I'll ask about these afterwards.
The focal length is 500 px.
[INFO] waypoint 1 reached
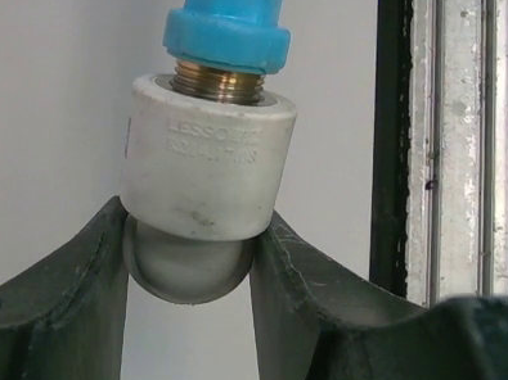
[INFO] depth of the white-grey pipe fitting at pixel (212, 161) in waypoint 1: 101 millimeters
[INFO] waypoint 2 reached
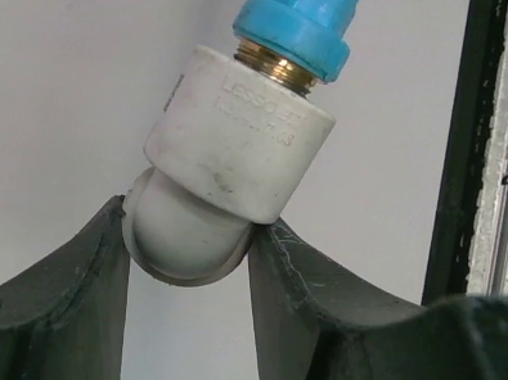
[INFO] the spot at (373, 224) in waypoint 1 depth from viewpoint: 338 millimeters
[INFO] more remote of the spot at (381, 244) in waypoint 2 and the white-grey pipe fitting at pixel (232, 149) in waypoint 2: the spot at (381, 244) in waypoint 2
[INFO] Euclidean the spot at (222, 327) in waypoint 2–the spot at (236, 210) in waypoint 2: 264 millimeters
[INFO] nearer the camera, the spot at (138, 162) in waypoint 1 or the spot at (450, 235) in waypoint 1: the spot at (138, 162) in waypoint 1
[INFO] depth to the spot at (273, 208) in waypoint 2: 109 millimeters
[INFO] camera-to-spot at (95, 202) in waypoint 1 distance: 368 millimeters
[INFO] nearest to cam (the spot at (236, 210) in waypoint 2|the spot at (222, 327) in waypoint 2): the spot at (236, 210) in waypoint 2
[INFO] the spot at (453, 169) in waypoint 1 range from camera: 329 millimeters
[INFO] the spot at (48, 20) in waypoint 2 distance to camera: 378 millimeters
